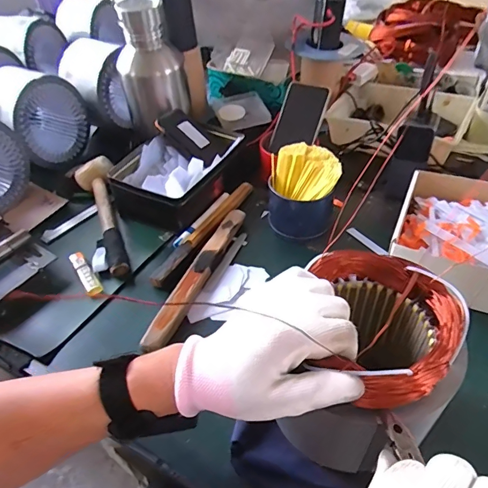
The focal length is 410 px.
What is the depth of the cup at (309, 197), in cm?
62.7
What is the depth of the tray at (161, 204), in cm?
68.4
